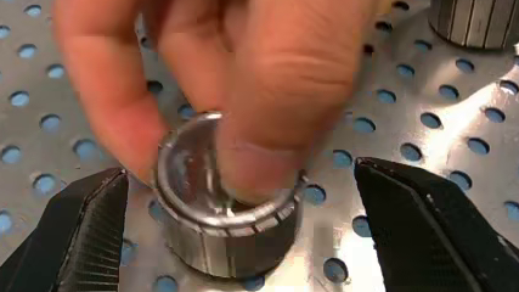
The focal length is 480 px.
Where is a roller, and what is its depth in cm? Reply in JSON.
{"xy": [227, 208], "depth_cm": 11.2}
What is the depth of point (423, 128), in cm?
16.3
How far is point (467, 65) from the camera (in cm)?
18.4
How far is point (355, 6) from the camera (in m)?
0.07
